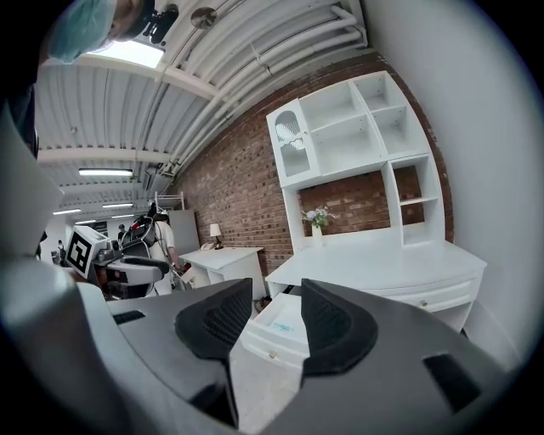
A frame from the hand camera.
- Estimate the distance between the camera and the surface at <312, 267>. Roughly is fine.
- About 27 inches.
- Estimate the distance between the camera and the surface at <259, 279>. Roughly is fine.
- About 54 inches.
- Estimate the distance between the camera and the surface at <208, 189>. Roughly is fine.
- About 83 inches.
- Estimate the distance between the camera and the surface at <191, 264>. Roughly is fine.
- About 60 inches.
- Estimate the distance between the camera and the surface at <333, 153>. Roughly is fine.
- About 37 inches.
- Estimate the distance between the camera and the surface at <331, 183>. Roughly is fine.
- About 41 inches.
- how far away is the surface at <291, 214> from the camera in this shot
Roughly is fine.
- About 39 inches.
